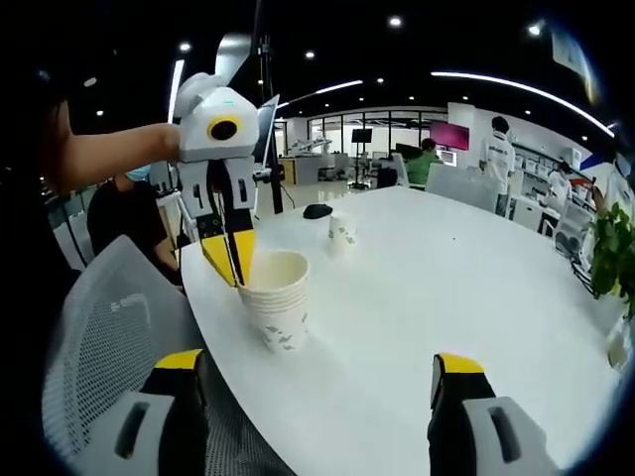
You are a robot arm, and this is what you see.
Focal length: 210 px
the single printed cup at pixel column 342, row 235 camera range	40 cm
the surface at column 486, row 249 depth estimate	45 cm
the surface at column 342, row 236 distance to camera	40 cm
the surface at column 328, row 130 distance to camera	523 cm
viewer distance to the surface at column 328, row 88	360 cm
distance camera to the surface at column 385, row 141	485 cm
distance camera to the surface at column 353, row 164	507 cm
the surface at column 369, row 116 camera range	478 cm
